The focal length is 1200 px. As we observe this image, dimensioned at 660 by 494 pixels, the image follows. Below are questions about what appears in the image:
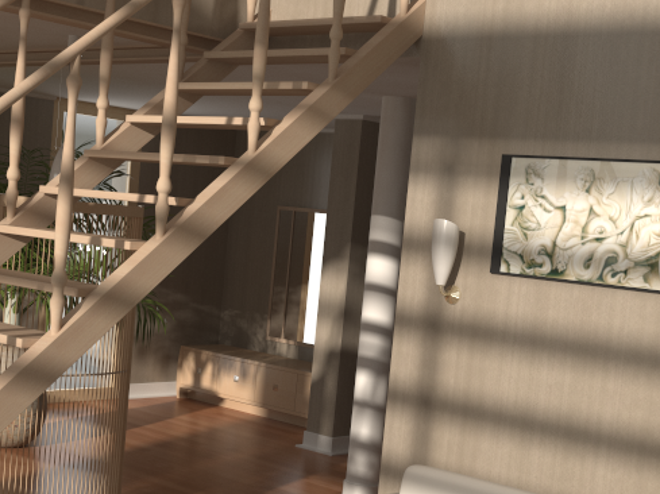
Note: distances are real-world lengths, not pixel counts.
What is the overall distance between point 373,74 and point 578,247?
112 centimetres

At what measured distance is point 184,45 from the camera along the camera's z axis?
17.9ft

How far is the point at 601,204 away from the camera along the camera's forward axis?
4.63m

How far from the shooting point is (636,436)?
4.50 meters

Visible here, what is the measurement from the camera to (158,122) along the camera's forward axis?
509 centimetres

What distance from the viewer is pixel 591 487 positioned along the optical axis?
4610mm

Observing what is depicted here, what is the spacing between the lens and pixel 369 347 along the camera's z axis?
22.9 feet

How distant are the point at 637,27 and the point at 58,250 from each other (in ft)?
7.58

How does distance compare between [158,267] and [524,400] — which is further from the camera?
[524,400]

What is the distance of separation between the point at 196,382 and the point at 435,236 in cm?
553

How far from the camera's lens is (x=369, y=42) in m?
5.06

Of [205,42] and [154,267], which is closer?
[154,267]

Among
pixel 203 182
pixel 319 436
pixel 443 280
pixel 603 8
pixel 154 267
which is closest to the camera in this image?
pixel 154 267

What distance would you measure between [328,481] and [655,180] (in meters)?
3.75

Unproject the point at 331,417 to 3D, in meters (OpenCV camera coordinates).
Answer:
(0.01, 1.22, 8.47)

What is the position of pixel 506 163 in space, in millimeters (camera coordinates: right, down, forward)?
(719, -336, 4909)

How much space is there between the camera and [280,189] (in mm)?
10370

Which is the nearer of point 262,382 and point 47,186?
point 47,186

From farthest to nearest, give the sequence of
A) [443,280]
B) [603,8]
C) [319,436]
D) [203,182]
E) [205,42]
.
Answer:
[203,182], [319,436], [205,42], [443,280], [603,8]

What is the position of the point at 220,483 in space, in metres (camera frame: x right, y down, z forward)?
(-0.67, 1.44, 7.22)

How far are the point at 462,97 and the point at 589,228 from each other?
0.84m

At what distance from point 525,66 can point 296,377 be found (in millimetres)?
4931

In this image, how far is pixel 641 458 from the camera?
4481 millimetres
